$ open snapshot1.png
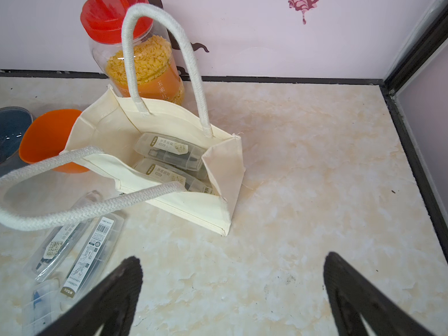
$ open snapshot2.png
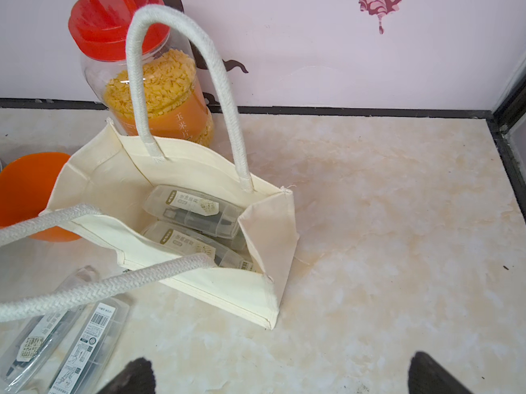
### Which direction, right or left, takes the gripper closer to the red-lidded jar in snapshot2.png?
left

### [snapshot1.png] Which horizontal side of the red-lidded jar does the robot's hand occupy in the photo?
right

